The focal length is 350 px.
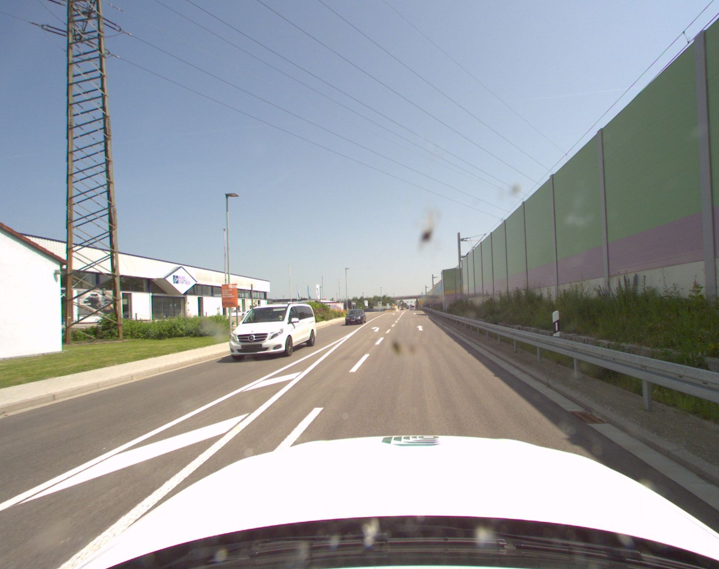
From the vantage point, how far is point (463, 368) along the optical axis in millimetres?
8241

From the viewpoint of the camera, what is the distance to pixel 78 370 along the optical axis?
36.8 ft

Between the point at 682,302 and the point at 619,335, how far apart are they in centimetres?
140

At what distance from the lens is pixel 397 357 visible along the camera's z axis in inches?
407

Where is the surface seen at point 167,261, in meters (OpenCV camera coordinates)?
(-21.36, -2.37, 43.34)

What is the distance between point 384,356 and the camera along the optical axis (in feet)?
35.0

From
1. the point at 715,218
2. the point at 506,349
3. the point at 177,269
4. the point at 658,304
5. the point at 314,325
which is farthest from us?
the point at 177,269

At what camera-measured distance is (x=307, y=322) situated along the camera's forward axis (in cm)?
1491

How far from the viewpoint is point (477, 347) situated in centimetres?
1218

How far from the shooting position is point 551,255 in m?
14.1

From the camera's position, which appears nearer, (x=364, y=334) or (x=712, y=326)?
(x=712, y=326)

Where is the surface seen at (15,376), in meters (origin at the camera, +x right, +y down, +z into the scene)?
(-8.97, 2.43, 10.48)

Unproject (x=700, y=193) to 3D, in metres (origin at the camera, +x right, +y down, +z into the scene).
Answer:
(7.06, -1.87, 6.45)

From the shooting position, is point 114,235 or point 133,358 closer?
point 133,358

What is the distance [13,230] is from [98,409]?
42.5 ft

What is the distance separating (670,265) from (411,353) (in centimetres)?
727

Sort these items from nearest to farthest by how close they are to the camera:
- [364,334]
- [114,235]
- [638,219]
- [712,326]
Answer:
[712,326]
[638,219]
[364,334]
[114,235]

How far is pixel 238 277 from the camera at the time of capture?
5905 centimetres

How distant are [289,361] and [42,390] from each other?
5.41 meters

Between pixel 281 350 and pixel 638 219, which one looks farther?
pixel 281 350

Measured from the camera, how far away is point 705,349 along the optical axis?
15.9ft

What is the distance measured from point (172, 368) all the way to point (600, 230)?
1414cm

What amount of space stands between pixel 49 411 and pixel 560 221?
1570 cm
